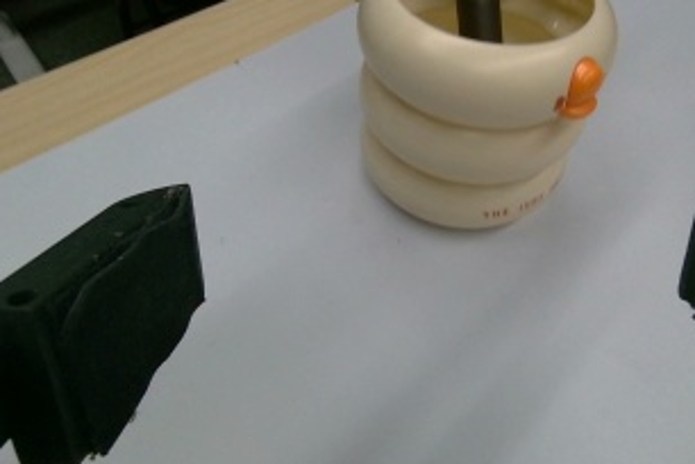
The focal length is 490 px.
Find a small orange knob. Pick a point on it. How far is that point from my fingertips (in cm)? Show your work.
Where the fingertips would meet: at (451, 228), depth ≈ 11.2 cm
Small orange knob: at (575, 105), depth ≈ 17.3 cm
Forward = object depth - fingertip depth = 17.3 - 11.2 = 6.1 cm
Right of the fingertips ≈ 5.0 cm
Down from the fingertips ≈ -3.9 cm
Straight-line distance = √(forward² + right² + down²) = √(6.1² + 5.0² + (-3.9)²) = 8.8 cm
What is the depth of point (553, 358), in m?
0.198
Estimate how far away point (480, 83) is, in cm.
16.6
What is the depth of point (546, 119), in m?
0.177
